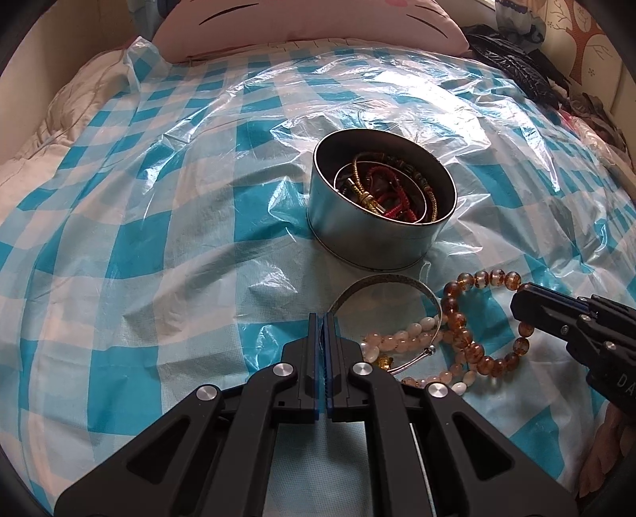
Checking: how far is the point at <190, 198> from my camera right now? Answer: 17.2 centimeters
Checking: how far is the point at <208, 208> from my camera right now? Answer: 16.5 centimeters
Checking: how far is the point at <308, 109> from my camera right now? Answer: 25.2 centimeters
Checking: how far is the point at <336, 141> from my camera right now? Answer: 16.0 centimeters
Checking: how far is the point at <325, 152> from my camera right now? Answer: 15.5 centimeters
